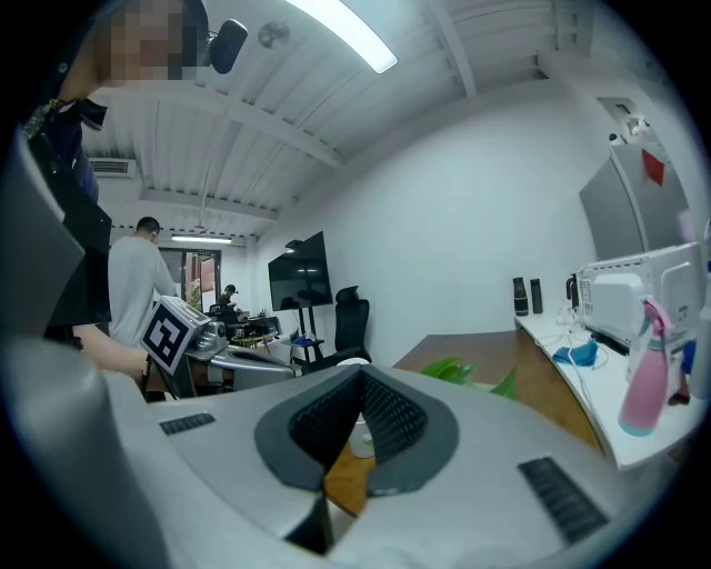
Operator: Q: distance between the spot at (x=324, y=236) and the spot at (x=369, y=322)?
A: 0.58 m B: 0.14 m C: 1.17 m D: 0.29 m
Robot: C
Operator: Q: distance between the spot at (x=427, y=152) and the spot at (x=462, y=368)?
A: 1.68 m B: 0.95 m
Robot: A
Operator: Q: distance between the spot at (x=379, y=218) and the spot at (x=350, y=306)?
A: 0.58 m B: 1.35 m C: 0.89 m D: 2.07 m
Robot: C
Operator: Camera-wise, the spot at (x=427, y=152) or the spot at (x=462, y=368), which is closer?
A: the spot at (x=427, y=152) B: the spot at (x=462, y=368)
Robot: B
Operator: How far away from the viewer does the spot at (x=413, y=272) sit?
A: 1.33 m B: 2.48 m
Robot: A
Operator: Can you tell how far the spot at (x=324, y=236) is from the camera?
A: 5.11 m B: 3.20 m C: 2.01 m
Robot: C
